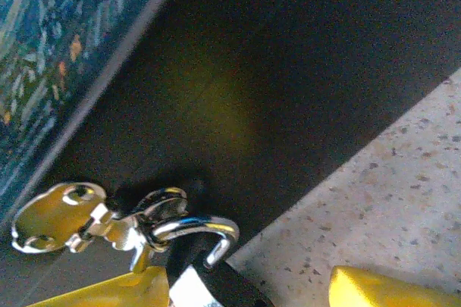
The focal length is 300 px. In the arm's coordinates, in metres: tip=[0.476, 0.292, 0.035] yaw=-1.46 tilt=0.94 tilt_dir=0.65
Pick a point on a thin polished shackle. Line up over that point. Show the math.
Thin polished shackle: at (193, 227)
Spot straight below the gripper: (282, 278)
Offset right in the image ≈ 0.004 m
Offset up in the image ≈ 0.014 m
Image right, in the arm's axes = (cos(yaw), sin(yaw)) = (cos(-1.46), sin(-1.46)) = (0.111, -0.994)
Image up, in the arm's axes = (-sin(yaw), cos(yaw)) = (0.994, 0.111)
Move = offset right × image right + offset up × image up = 0.004 × (0.111, -0.994) + 0.014 × (0.994, 0.111) = (0.014, -0.002) m
New position = tip + move = (0.476, 0.292) + (0.014, -0.002) = (0.490, 0.290) m
Length of the move = √(0.014² + (-0.002)²) = 0.014 m
Lined up before moving (within 0.02 m)? 0.014 < 0.02, so yes
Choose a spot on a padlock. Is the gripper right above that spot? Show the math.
Padlock: at (220, 297)
Spot straight below the gripper: (282, 278)
Offset right in the image ≈ -0.008 m
Offset up in the image ≈ -0.004 m
Image right, in the arm's axes = (cos(yaw), sin(yaw)) = (cos(-1.46), sin(-1.46)) = (0.111, -0.994)
Image up, in the arm's axes = (-sin(yaw), cos(yaw)) = (0.994, 0.111)
Move = offset right × image right + offset up × image up = -0.008 × (0.111, -0.994) + (-0.004) × (0.994, 0.111) = (-0.005, 0.008) m
New position = tip + move = (0.476, 0.292) + (-0.005, 0.008) = (0.471, 0.300) m
Length of the move = √((-0.005)² + 0.008²) = 0.009 m
Lined up (within 0.02 m)? 0.009 < 0.02, so yes
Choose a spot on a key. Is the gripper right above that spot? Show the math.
Key: at (53, 218)
Spot straight below the gripper: (282, 278)
Offset right in the image ≈ -0.007 m
Offset up in the image ≈ 0.014 m
Image right, in the arm's axes = (cos(yaw), sin(yaw)) = (cos(-1.46), sin(-1.46)) = (0.111, -0.994)
Image up, in the arm's axes = (-sin(yaw), cos(yaw)) = (0.994, 0.111)
Move = offset right × image right + offset up × image up = -0.007 × (0.111, -0.994) + 0.014 × (0.994, 0.111) = (0.013, 0.009) m
New position = tip + move = (0.476, 0.292) + (0.013, 0.009) = (0.489, 0.301) m
Length of the move = √(0.013² + 0.009²) = 0.016 m
Lined up (within 0.02 m)? 0.016 < 0.02, so yes
